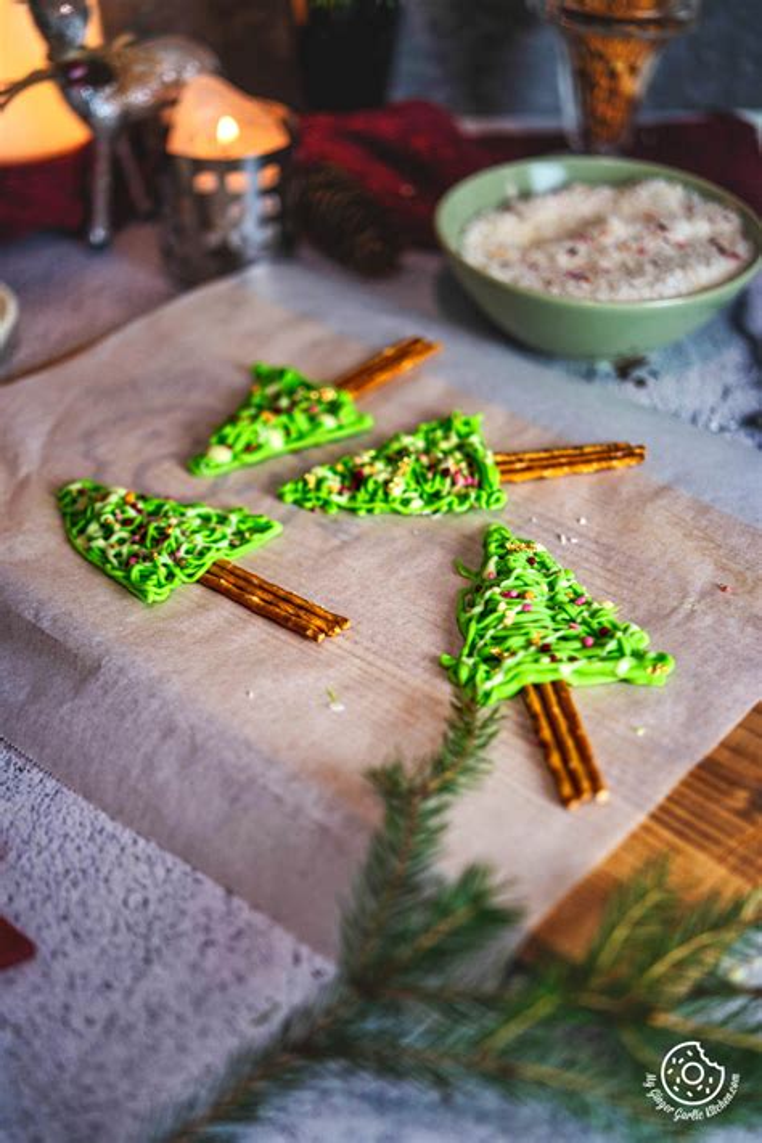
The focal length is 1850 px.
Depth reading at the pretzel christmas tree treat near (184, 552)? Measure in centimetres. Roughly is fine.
61 centimetres
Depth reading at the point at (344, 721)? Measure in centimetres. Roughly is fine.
56 centimetres
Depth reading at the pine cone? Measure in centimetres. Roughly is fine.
77 centimetres
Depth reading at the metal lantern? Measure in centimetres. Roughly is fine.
73 centimetres
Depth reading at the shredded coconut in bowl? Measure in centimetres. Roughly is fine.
71 centimetres
